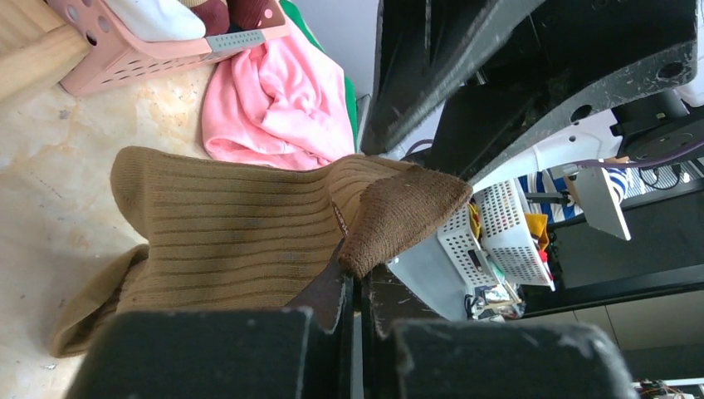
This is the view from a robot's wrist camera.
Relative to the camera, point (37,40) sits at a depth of 18.9 cm.
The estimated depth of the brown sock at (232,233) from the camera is 15.8 cm.
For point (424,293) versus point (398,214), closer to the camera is point (398,214).
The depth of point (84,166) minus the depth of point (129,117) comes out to -3.9 cm.
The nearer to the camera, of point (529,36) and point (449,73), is point (449,73).
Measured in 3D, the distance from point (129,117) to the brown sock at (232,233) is 18.7 cm.
